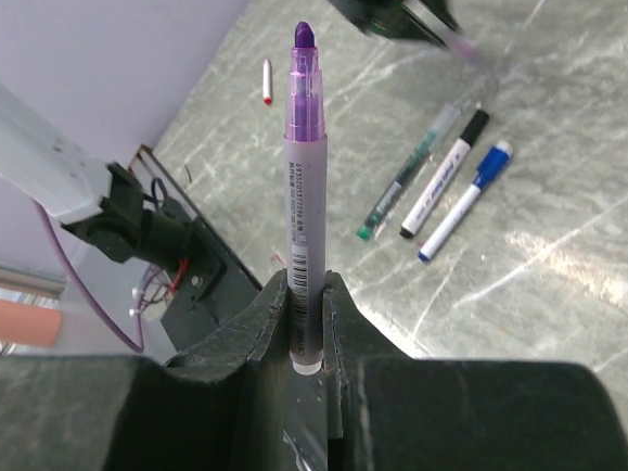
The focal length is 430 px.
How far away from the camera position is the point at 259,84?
597 millimetres

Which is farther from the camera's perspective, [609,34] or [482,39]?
[482,39]

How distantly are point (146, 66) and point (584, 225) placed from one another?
2.241ft

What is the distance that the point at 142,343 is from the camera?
21.48 inches

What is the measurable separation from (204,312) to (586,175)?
394 millimetres

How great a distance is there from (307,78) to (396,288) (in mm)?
277

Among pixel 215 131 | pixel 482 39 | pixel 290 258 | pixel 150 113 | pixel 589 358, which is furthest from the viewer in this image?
pixel 150 113

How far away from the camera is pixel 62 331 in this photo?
716mm

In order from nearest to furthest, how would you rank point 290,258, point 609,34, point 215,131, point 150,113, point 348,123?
point 290,258 → point 609,34 → point 348,123 → point 215,131 → point 150,113

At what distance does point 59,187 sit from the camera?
1.297ft

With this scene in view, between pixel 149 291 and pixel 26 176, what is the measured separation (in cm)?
24.5

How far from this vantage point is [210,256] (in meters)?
0.51

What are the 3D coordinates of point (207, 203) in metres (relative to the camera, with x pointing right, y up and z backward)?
(-0.142, 0.043, -0.574)

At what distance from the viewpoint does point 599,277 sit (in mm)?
261

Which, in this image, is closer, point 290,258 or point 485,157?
point 290,258

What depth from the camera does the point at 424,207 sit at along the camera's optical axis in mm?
350

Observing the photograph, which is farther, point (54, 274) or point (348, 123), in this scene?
point (54, 274)

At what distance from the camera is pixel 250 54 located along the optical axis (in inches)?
25.28

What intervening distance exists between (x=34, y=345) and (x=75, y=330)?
9.1 cm

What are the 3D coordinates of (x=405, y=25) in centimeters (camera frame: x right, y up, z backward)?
(7.1, 16.3, -32.5)

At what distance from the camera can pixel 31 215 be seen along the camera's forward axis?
2.357ft

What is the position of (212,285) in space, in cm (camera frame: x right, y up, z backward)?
(-11.8, -5.8, -49.6)

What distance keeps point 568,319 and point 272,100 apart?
433mm
